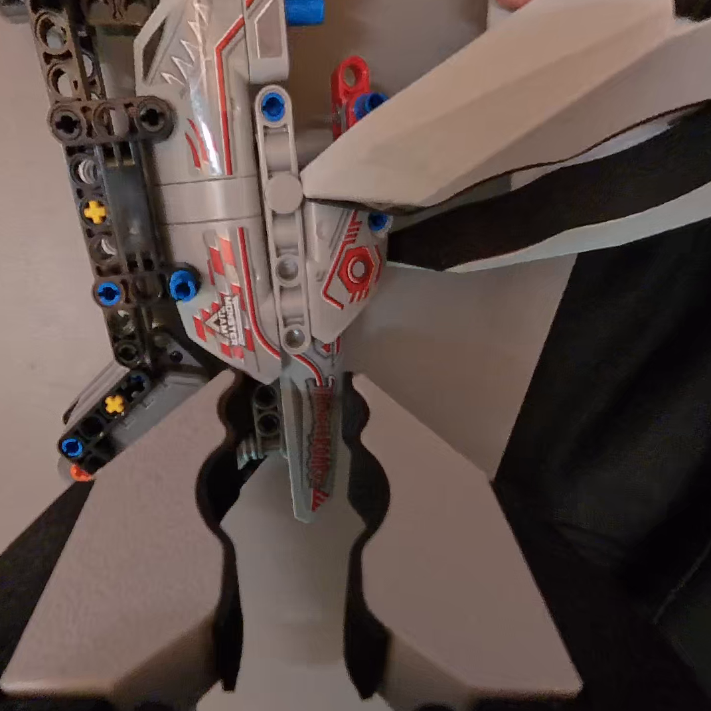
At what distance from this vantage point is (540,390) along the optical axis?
0.209 metres

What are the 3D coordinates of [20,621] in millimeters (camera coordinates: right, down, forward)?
(-44, 35, 62)

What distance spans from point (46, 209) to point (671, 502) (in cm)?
23.1

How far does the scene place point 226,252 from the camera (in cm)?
12.0

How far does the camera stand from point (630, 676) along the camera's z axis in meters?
0.064

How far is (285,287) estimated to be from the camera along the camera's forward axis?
125 mm

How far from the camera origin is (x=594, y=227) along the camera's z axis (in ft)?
0.455

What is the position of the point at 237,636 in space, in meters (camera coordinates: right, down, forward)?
(-0.017, 0.042, 0.072)

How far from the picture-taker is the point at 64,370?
0.170 m

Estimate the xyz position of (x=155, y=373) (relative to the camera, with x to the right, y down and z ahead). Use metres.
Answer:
(-0.052, 0.005, 0.132)

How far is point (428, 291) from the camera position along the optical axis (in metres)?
0.191

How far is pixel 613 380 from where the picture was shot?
0.205m

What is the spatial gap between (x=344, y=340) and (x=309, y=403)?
2.10 inches

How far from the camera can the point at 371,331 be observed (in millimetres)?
189

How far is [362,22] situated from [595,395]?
0.145 m

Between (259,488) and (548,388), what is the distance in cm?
11.4
